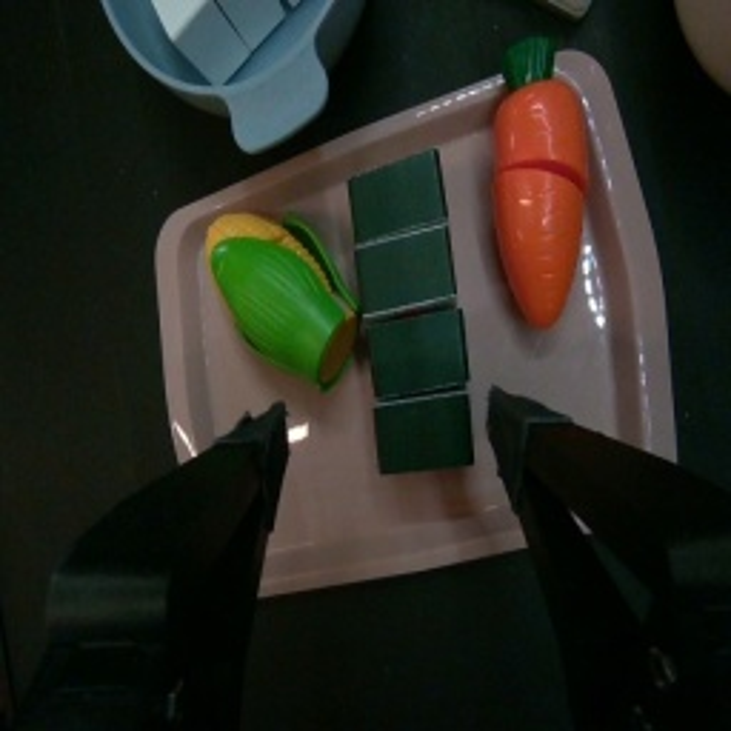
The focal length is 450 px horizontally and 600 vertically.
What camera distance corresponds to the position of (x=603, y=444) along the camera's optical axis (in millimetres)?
101

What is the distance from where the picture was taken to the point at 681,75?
0.19 metres

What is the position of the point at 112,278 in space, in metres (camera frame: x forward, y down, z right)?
(0.244, -0.035, -0.140)

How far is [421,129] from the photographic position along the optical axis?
8.00 inches

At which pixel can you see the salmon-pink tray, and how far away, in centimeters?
[306, 481], 21.9 centimeters

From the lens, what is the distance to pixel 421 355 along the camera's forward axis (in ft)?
0.57

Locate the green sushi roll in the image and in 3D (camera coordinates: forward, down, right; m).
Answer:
[278,295], at (0.181, -0.020, -0.036)

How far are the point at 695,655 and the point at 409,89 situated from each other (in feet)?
0.65

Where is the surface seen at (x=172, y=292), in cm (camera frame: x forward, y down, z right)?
(22.3, -2.6, -9.7)

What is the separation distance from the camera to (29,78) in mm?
254

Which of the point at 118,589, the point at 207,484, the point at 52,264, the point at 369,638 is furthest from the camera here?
the point at 52,264

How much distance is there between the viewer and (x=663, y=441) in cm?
18.1

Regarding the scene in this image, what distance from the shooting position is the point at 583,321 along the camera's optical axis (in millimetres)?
196

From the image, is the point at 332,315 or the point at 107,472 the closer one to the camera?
the point at 332,315

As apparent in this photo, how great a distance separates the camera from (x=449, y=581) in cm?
20.7

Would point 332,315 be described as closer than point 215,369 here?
Yes

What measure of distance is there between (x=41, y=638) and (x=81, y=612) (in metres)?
0.24

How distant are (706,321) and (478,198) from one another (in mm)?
104

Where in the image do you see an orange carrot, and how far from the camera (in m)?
[538,178], 0.169 m

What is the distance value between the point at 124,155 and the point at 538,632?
0.28 metres
